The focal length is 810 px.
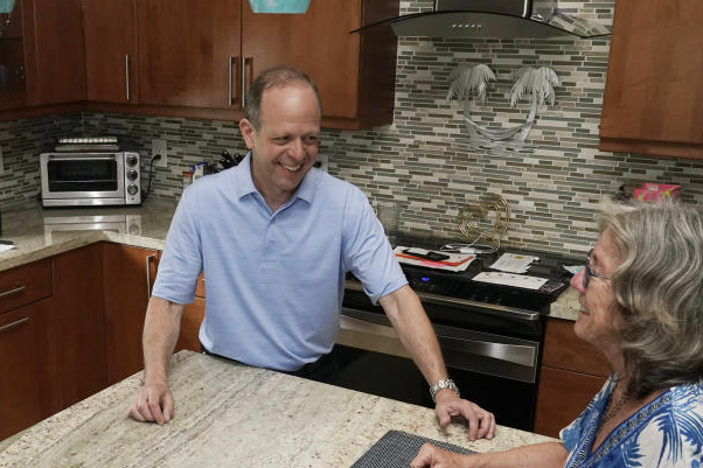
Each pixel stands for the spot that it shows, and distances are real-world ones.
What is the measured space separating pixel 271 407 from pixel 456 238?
5.82 feet

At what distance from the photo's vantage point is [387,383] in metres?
2.94

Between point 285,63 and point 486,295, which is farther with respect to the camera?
point 285,63

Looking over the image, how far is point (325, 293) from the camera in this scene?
2.21 meters

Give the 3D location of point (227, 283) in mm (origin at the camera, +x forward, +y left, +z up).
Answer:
(2170, 335, -133)

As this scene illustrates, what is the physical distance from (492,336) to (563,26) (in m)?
1.15

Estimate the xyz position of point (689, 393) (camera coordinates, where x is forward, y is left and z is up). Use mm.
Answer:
(1168, -491, -233)

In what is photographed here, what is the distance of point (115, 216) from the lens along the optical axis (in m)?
3.56

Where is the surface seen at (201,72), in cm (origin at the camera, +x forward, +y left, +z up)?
(340, 63, 67)

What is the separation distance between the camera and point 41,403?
3234mm

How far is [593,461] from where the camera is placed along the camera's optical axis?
1.26 metres

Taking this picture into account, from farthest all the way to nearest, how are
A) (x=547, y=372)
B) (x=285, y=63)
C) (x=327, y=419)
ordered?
(x=285, y=63)
(x=547, y=372)
(x=327, y=419)

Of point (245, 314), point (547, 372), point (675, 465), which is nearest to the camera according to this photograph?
point (675, 465)

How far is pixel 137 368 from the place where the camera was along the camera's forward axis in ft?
11.5

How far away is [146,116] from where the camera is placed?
388 cm

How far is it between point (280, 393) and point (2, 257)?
1598 mm

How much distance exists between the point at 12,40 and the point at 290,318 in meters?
1.88

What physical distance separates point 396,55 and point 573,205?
3.11 feet

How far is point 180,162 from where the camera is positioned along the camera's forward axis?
3902mm

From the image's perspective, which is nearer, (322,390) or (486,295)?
(322,390)

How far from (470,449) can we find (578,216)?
5.78 feet

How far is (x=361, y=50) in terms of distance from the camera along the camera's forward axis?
311 centimetres

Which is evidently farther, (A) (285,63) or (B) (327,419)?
(A) (285,63)
